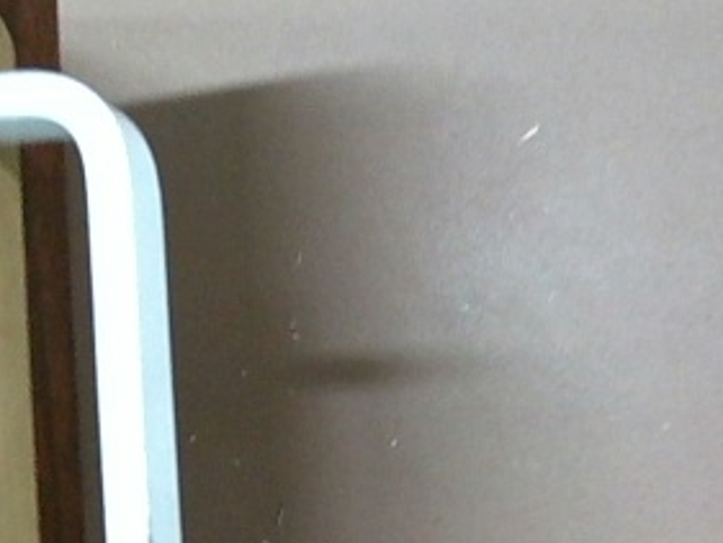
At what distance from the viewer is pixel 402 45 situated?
0.324m

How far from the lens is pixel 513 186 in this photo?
1.002ft

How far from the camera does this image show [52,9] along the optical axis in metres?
0.219

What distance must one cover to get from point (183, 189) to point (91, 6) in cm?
7.2

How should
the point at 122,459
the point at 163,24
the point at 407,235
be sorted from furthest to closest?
1. the point at 163,24
2. the point at 407,235
3. the point at 122,459

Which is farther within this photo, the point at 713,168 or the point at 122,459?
the point at 713,168

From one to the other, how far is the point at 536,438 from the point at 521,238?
0.199ft

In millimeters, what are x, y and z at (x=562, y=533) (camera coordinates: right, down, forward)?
(59, 77, 282)

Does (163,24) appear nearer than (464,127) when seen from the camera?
No

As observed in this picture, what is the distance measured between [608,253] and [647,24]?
0.070 meters

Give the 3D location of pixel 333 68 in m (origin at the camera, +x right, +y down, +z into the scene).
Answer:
(-0.008, -0.063, 0.330)

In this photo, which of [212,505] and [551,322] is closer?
[551,322]

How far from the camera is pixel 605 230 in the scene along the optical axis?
294 millimetres

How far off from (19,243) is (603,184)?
172mm

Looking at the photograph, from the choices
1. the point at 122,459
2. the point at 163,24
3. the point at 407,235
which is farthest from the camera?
the point at 163,24

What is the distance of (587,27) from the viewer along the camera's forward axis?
0.307m

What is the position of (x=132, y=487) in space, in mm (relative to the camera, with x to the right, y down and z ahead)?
(-37, 35, 165)

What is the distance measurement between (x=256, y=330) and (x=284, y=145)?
0.195 ft

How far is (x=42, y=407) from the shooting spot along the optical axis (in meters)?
0.189

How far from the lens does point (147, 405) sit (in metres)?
0.170

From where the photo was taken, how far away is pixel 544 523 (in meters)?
0.285

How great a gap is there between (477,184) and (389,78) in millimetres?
44

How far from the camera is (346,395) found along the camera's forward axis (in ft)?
1.018
